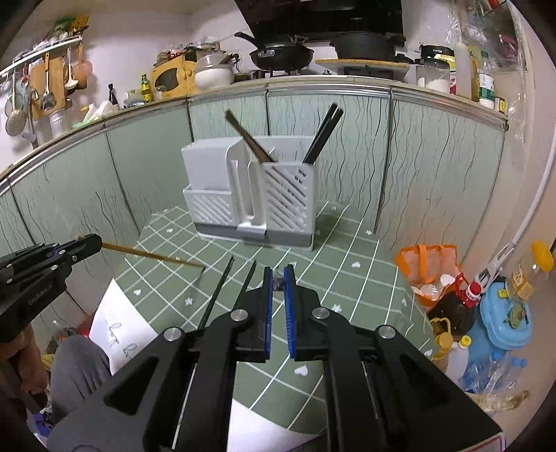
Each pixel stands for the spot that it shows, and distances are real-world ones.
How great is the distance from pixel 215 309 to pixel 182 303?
0.06 meters

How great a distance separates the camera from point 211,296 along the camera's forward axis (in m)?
0.30

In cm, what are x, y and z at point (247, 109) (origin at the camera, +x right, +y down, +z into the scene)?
(-11.0, -44.7, 75.9)

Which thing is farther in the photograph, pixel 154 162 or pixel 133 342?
pixel 154 162

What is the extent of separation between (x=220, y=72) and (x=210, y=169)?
0.70 m

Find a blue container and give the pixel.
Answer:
(501,316)

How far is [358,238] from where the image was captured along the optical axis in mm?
394

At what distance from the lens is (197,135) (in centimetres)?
95.0

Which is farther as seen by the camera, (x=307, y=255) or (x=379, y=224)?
(x=379, y=224)

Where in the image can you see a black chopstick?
(278, 279)

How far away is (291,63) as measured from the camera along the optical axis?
0.80 metres

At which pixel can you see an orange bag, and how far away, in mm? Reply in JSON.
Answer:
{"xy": [427, 264], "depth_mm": 547}

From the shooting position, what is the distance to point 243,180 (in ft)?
1.07

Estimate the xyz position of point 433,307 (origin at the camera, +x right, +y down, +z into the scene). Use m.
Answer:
(0.445, 0.242, 0.447)

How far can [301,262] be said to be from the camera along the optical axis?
1.154 ft

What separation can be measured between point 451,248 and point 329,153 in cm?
56.1

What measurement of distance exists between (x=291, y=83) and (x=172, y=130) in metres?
0.58

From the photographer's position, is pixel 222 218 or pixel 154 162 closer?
pixel 222 218

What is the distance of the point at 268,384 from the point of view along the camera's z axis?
0.627 ft

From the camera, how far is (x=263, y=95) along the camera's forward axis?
0.70 metres
